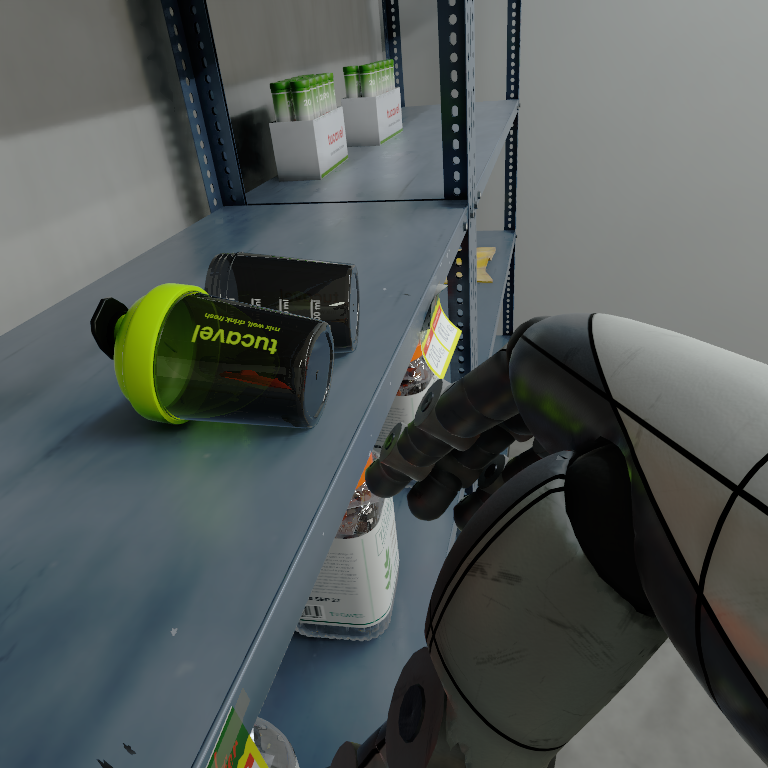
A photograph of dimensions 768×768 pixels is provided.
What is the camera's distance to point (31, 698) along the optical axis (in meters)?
0.247

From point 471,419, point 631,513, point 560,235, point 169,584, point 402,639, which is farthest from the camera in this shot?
point 560,235

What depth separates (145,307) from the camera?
14.45 inches

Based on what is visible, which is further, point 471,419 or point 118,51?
point 118,51

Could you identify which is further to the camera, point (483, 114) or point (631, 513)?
point (483, 114)

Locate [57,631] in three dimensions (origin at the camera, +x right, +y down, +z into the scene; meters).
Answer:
(-0.150, 0.114, 0.275)

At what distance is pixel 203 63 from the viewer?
0.872m

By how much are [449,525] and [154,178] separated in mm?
683

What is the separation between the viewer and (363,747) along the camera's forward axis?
12.1 cm

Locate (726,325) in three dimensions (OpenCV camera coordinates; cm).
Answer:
(127.0, -21.7, 221.5)

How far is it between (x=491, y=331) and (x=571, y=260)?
3.241ft

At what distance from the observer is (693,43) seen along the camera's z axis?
71.11 inches

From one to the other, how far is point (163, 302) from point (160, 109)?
0.680 meters

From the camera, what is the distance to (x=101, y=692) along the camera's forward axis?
24.7 centimetres

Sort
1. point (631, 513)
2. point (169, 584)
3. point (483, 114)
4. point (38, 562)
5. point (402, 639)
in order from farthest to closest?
point (483, 114) → point (402, 639) → point (38, 562) → point (169, 584) → point (631, 513)

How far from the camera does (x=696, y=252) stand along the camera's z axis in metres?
2.110

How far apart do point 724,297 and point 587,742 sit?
1.571 meters

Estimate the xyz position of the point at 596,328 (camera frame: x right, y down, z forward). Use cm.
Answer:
(3.9, -1.0, 11.1)

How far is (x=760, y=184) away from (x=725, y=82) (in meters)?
0.350

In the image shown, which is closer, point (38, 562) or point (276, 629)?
point (276, 629)

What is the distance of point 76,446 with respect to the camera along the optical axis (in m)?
0.406

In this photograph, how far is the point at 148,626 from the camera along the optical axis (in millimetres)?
273

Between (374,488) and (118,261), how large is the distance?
2.465 ft
